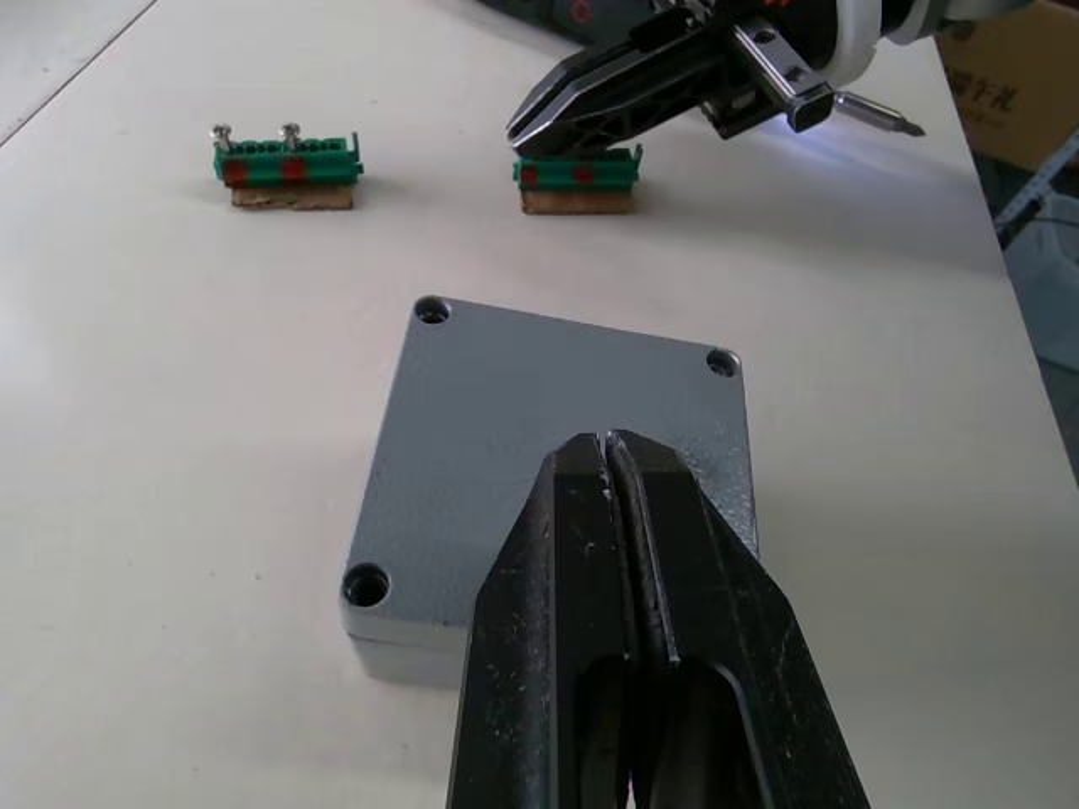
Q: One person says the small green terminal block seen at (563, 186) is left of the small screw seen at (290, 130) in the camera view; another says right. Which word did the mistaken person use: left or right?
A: Left.
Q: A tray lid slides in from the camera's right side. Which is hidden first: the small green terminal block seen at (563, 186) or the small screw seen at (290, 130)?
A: The small green terminal block.
